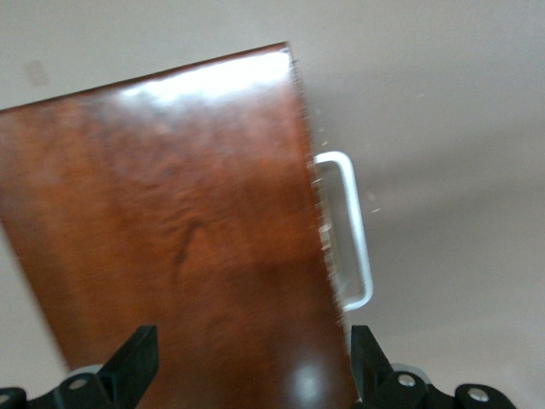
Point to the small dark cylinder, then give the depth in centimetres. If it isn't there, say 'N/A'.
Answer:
N/A
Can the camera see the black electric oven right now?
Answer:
no
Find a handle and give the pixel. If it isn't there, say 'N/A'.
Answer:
x=353, y=231
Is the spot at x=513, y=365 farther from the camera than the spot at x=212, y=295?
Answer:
yes
